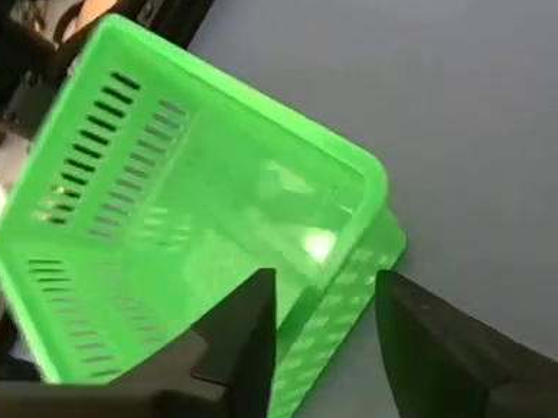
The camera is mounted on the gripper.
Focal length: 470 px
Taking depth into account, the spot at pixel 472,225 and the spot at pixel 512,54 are 5.8cm apart.
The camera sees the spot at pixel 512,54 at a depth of 15.0cm.
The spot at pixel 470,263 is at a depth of 13.9cm.
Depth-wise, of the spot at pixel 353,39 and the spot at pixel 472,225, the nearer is the spot at pixel 472,225.
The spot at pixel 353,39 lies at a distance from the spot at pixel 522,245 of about 11.0cm.
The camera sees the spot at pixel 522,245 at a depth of 13.1cm.
